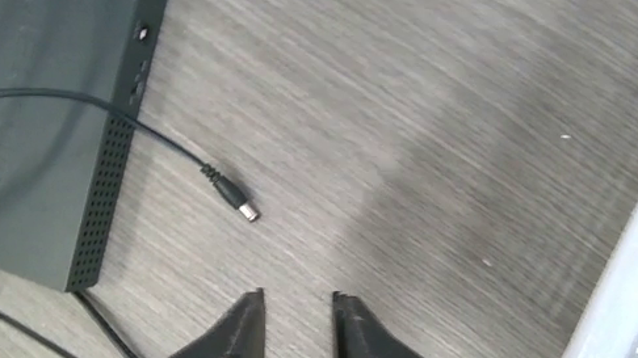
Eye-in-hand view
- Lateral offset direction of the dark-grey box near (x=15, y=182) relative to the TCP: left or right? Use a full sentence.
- In the photo, the dark-grey box is found to the left of the gripper.
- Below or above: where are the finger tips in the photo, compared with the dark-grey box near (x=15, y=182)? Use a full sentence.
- The finger tips appear below the dark-grey box near (x=15, y=182) in the photo.
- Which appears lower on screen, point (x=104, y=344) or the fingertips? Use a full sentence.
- In the camera image, point (x=104, y=344) appears lower than the fingertips.
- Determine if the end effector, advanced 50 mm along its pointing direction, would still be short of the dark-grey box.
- yes
